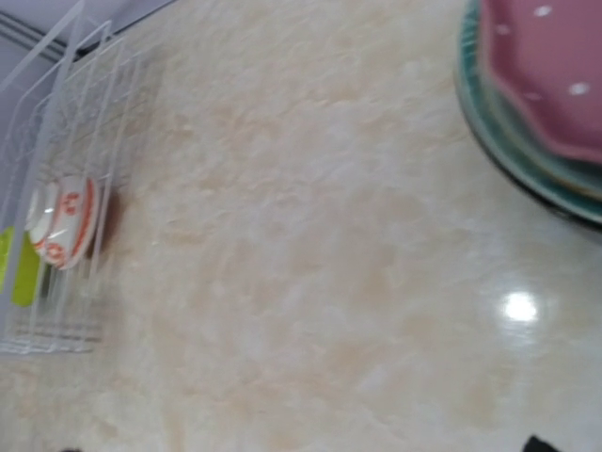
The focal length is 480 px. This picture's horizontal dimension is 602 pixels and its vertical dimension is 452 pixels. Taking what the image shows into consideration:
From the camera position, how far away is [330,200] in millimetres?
326

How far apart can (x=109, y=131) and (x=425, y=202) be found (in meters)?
0.472

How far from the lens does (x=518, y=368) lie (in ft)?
0.712

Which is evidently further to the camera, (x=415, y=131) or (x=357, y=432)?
(x=415, y=131)

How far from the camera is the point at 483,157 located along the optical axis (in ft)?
0.858

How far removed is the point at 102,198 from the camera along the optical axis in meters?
0.510

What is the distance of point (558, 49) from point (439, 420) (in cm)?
19.3

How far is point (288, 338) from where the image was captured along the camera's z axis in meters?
0.314

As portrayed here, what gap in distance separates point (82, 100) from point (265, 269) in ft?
1.789

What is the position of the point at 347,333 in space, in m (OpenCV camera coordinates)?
(0.031, 0.065, 0.287)

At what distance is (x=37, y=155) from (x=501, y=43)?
1.366 ft

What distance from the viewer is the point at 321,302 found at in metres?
0.306

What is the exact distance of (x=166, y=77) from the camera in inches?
21.27

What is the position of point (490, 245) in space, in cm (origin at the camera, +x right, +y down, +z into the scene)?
(10.3, 1.0, 24.5)

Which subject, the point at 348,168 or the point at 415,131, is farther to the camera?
the point at 348,168

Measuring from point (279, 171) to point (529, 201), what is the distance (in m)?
0.189

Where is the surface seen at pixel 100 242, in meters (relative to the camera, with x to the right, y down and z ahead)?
(-0.215, 0.018, 0.504)

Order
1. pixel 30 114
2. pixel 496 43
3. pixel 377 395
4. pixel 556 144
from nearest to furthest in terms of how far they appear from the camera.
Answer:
pixel 556 144
pixel 496 43
pixel 377 395
pixel 30 114

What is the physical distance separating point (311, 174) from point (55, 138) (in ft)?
1.938

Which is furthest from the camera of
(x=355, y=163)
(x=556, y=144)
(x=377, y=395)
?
(x=355, y=163)

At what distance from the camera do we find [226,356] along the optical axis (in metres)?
0.347

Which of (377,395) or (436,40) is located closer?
(377,395)

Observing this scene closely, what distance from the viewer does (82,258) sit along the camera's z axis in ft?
1.797
